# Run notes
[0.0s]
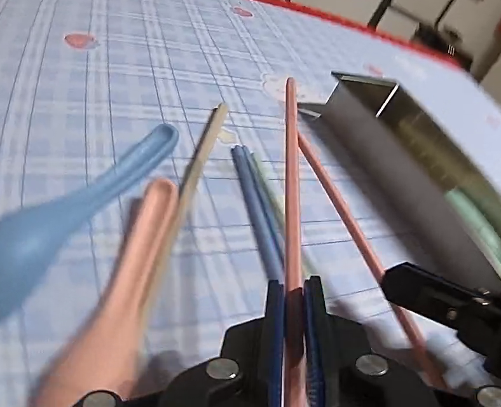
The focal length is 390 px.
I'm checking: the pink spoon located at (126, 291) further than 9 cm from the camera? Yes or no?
yes
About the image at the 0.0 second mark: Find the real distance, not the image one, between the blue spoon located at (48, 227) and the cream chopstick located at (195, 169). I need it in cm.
9.6 cm
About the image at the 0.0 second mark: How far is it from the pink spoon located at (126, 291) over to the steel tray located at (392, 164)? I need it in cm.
20.1 cm
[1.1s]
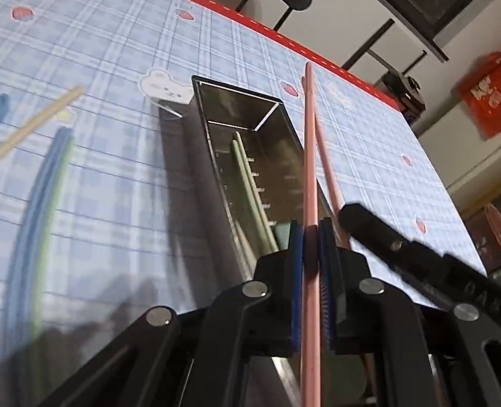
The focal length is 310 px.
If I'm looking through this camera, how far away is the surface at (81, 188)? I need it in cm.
17.5 cm
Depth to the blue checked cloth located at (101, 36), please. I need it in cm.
24.6 cm
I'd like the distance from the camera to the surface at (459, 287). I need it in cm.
10.5 cm
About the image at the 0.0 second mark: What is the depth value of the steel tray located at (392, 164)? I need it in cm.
26.8 cm
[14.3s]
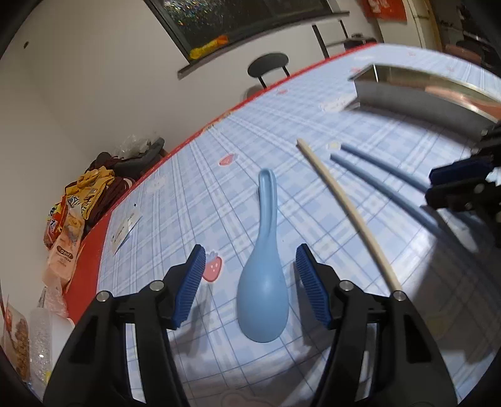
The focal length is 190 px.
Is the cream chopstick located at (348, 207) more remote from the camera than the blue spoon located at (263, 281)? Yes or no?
yes
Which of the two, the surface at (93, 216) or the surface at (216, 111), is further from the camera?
the surface at (216, 111)
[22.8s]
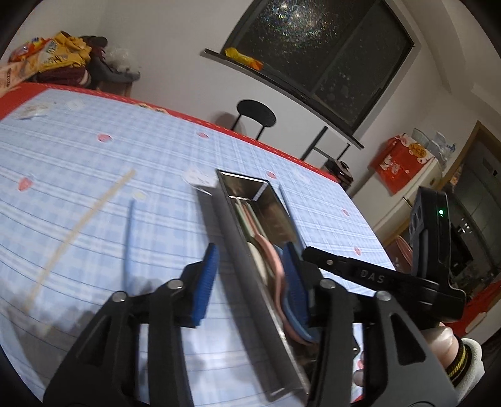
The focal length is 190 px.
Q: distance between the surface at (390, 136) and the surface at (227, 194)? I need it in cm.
207.9 cm
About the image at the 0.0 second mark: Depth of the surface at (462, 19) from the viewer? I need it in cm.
156.8 cm
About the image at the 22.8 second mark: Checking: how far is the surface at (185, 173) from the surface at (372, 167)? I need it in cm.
201.6 cm
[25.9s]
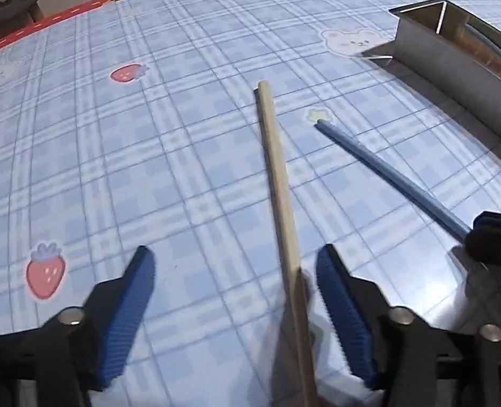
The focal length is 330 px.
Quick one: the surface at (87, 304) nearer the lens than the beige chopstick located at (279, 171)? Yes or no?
yes
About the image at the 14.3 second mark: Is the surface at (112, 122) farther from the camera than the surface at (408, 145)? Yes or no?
yes
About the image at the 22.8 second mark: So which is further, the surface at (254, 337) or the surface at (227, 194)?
the surface at (227, 194)
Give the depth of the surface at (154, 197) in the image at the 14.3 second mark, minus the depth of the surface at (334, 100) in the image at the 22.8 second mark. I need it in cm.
-105.2 cm
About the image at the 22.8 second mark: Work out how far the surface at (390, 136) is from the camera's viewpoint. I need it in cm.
153.1 cm
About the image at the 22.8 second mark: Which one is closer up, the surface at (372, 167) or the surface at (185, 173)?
the surface at (185, 173)
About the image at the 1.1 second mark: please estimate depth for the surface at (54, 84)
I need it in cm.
19.3 cm
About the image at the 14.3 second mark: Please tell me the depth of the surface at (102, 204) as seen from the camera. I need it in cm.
51.3 cm
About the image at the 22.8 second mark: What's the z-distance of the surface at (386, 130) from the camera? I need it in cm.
148.3 cm
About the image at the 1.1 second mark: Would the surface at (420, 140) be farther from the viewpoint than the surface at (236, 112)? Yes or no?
yes
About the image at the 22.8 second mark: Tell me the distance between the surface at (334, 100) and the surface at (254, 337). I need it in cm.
171.3 cm
